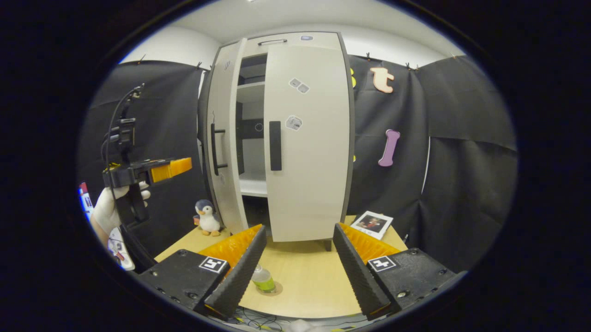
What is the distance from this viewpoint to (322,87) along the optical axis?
1.209 feet

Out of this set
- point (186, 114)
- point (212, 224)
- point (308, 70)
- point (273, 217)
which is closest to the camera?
point (308, 70)

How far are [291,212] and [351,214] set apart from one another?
31.26 inches

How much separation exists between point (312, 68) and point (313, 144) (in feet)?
0.901

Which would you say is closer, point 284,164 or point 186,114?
point 284,164

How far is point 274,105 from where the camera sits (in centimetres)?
35.6

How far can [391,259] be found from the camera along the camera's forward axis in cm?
6.1

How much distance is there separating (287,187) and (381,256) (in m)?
0.372

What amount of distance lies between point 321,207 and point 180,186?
1006 mm

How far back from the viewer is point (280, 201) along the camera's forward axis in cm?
44.4

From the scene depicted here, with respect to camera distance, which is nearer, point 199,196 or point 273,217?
point 273,217

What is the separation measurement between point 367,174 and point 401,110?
61.2cm

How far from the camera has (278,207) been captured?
44.8cm

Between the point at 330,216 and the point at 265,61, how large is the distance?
0.769 meters

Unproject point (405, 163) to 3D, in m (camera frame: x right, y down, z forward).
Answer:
(0.818, -0.046, 0.881)

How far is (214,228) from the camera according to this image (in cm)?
57.1

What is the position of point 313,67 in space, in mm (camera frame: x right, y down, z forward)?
(54, -354, 345)

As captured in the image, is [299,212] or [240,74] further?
[240,74]

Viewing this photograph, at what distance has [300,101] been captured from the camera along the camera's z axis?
14.51 inches

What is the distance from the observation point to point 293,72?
0.339 m

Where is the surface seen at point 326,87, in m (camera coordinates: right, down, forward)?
(0.092, -0.277, 0.371)

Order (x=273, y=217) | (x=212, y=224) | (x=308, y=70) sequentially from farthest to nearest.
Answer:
(x=212, y=224)
(x=273, y=217)
(x=308, y=70)

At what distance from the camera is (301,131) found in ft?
1.293
